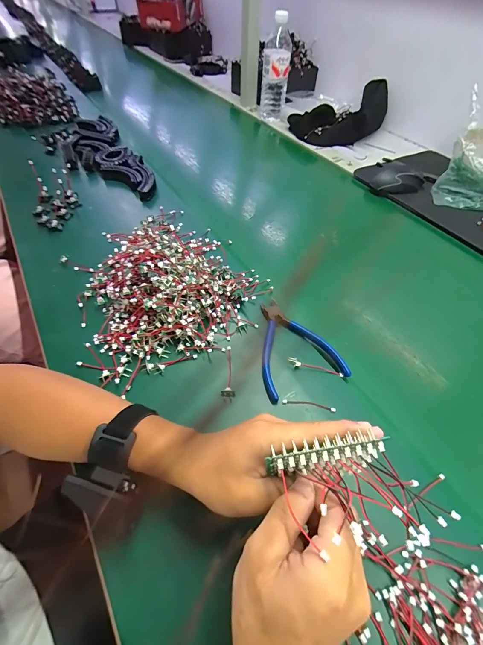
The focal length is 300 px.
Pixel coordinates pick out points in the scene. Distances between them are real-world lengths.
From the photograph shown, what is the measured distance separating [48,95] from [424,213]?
99.5cm

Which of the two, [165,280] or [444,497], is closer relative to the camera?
[165,280]

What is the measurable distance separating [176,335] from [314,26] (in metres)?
1.24

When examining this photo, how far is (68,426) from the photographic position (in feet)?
0.98

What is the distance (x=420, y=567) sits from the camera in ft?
0.82

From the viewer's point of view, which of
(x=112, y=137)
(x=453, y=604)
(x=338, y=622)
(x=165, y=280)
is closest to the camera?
(x=338, y=622)

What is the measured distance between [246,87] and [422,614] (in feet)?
4.15

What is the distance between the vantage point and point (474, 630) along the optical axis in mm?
225

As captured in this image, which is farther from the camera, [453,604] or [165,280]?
[165,280]

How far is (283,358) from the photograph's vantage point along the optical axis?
38.1cm

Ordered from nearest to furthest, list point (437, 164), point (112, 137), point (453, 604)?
1. point (453, 604)
2. point (112, 137)
3. point (437, 164)

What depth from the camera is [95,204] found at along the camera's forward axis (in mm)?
598

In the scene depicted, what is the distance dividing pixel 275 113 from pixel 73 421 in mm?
984

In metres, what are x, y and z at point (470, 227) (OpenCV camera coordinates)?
(0.442, -0.183, 0.584)

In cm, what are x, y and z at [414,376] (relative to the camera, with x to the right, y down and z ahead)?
(28.8, 9.1, 50.4)

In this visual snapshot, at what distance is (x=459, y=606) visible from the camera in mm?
236

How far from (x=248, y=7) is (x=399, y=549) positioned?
1183 mm

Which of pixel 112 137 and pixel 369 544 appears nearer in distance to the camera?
pixel 369 544

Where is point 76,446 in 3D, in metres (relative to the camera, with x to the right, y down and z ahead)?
(-0.161, 0.121, 0.295)

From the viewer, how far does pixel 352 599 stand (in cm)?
15.9

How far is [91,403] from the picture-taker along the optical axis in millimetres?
309

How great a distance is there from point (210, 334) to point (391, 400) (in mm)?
340

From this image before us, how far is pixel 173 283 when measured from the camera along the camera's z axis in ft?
1.22
